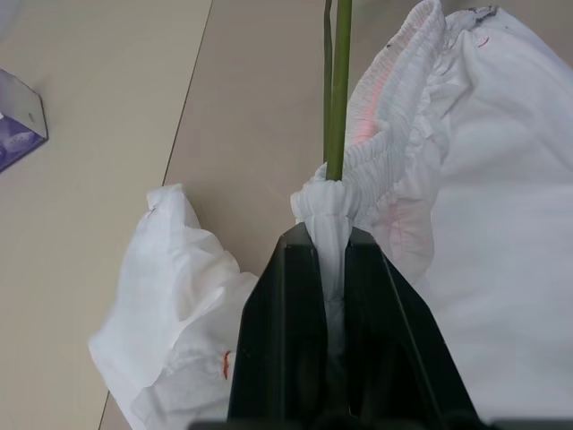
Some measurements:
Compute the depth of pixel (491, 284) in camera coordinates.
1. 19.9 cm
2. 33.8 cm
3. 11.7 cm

1.

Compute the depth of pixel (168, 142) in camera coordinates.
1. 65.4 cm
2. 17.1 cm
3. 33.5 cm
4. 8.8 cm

3.

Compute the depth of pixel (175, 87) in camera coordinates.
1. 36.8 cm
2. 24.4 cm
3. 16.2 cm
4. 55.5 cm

1.

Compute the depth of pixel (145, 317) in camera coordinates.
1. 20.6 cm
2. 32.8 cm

1.

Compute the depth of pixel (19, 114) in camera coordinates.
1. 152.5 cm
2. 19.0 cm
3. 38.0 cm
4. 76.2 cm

3.

